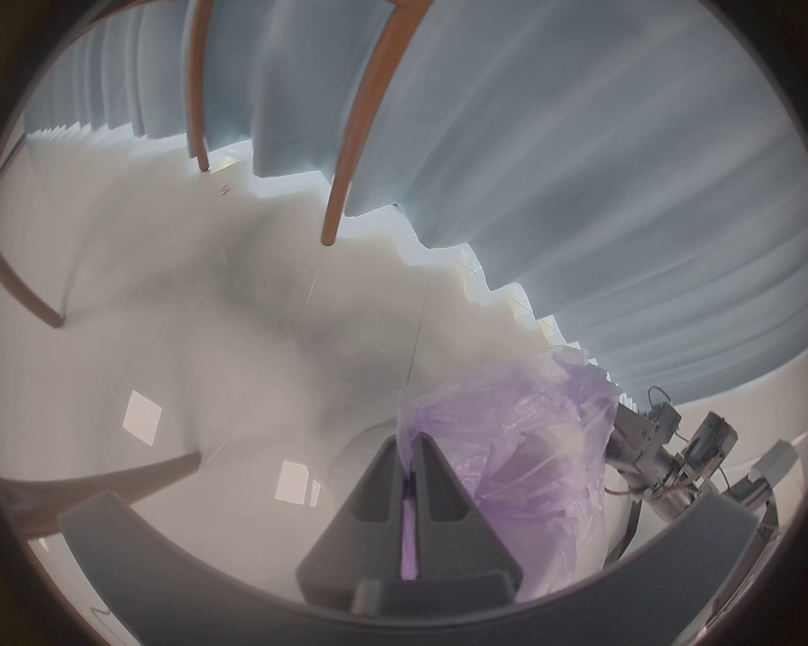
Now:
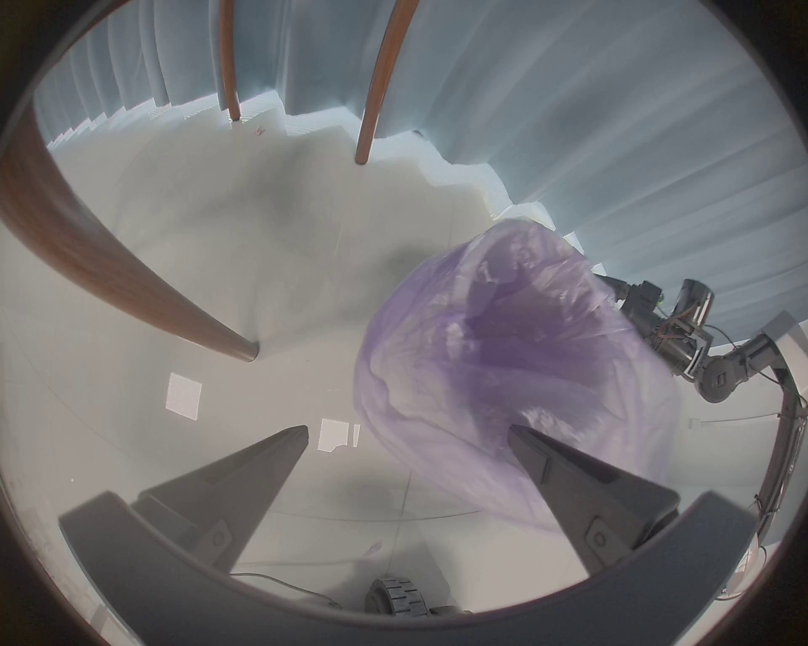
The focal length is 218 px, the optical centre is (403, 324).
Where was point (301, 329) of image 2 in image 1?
[245, 443]
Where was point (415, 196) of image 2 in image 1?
[385, 284]
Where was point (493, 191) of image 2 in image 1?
[472, 272]
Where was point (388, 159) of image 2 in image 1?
[358, 238]
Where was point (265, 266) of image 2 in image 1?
[209, 365]
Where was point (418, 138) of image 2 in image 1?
[395, 213]
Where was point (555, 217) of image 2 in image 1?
[533, 299]
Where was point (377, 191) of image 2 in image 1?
[342, 277]
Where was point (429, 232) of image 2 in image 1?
[396, 329]
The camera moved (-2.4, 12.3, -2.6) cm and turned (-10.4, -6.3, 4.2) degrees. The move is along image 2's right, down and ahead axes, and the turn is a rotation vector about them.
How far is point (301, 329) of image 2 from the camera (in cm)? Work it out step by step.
In image 1: (245, 443)
Lens distortion: too large to triangulate
Depth by eye ≈ 31.0 cm
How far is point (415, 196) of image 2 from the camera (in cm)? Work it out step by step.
In image 1: (385, 284)
Lens distortion: too large to triangulate
Depth by eye ≈ 42.8 cm
